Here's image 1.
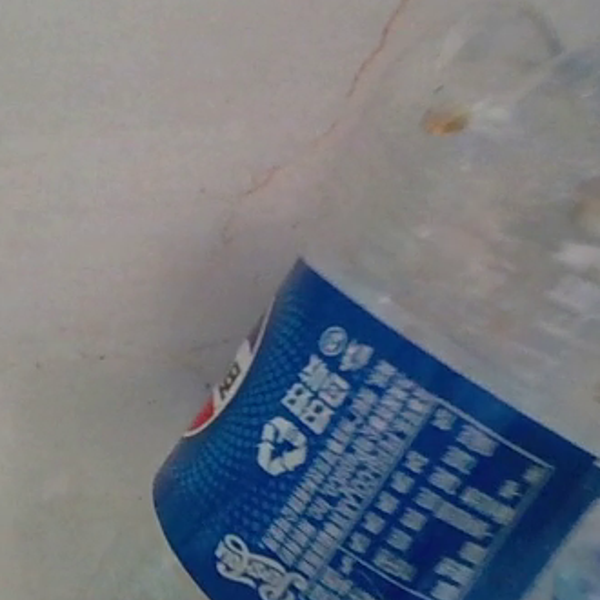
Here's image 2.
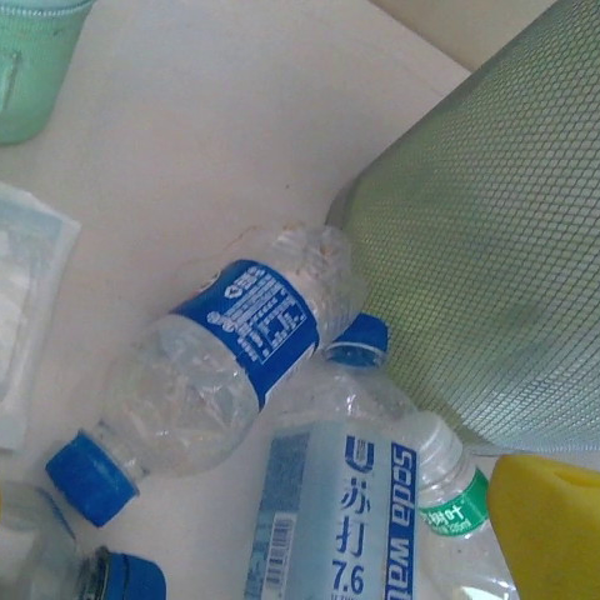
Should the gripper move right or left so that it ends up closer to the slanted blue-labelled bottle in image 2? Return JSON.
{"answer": "left"}
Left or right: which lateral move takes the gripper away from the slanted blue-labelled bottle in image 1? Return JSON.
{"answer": "left"}
